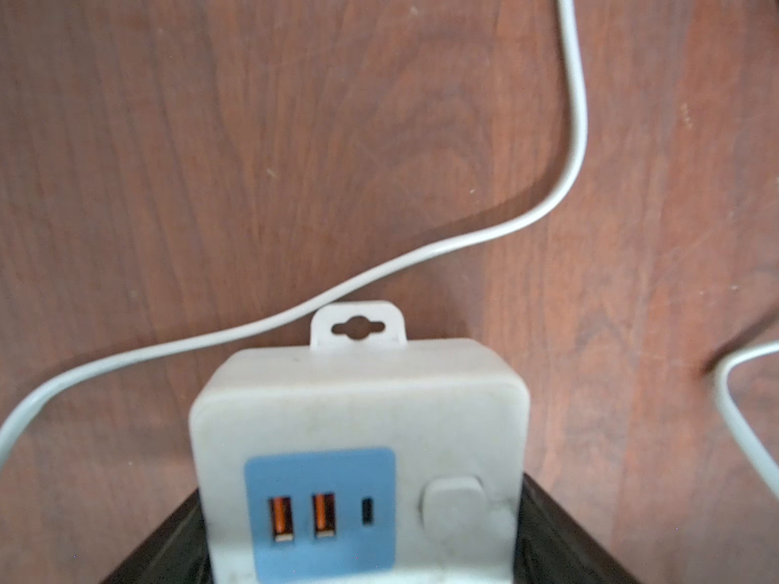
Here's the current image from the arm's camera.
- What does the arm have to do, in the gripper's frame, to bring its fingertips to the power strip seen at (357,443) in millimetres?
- Left 3mm, up 32mm, back 15mm.
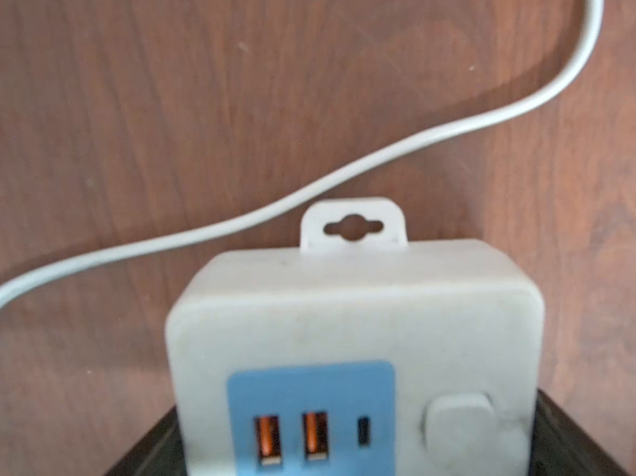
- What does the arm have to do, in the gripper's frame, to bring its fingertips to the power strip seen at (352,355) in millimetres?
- Left 3mm, up 32mm, back 15mm.
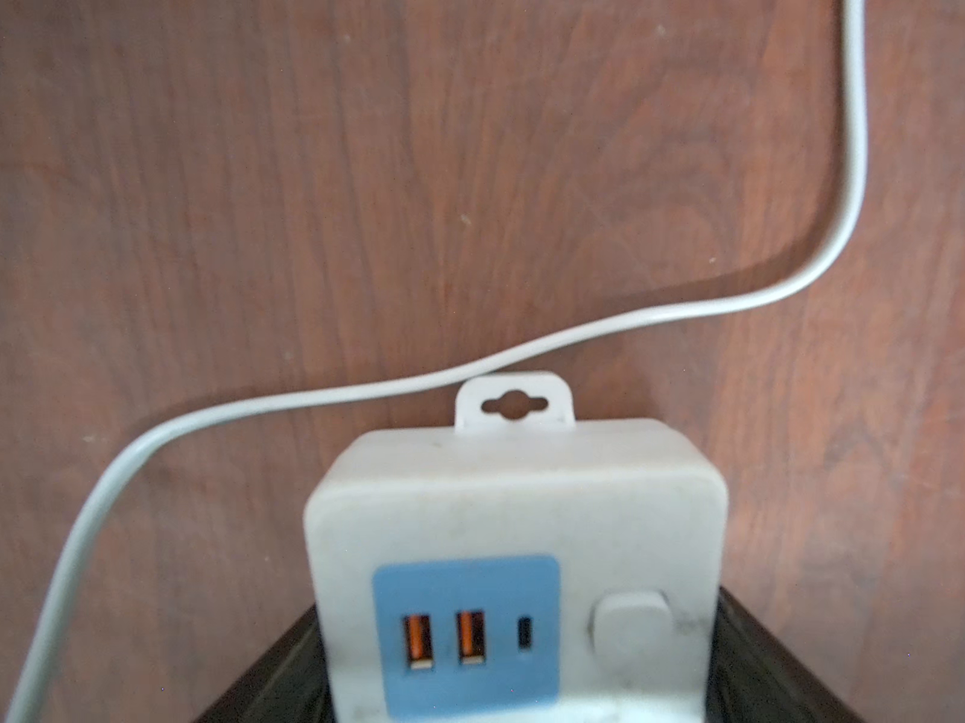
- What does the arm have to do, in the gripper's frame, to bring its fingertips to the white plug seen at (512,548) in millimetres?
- Left 3mm, up 34mm, back 17mm.
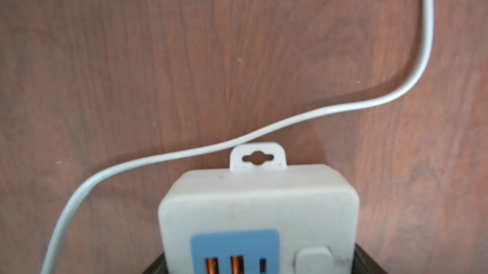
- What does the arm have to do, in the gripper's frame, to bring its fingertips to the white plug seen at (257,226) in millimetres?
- Left 3mm, up 34mm, back 17mm.
